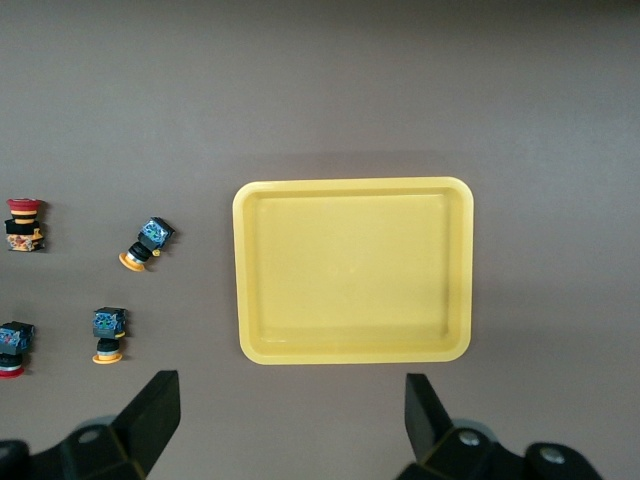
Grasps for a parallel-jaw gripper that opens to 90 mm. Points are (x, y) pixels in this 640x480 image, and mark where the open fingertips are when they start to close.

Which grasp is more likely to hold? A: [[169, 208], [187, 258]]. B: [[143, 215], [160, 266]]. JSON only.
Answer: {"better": "B", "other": "slips"}

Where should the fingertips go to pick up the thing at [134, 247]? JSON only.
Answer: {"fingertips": [[136, 231], [168, 257]]}

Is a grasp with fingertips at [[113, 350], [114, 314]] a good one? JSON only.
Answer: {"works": false, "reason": "too_narrow"}

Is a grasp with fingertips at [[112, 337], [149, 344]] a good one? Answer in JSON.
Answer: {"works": false, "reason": "finger_hits_object"}

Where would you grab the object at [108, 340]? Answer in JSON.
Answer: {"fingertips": [[88, 330], [139, 336]]}

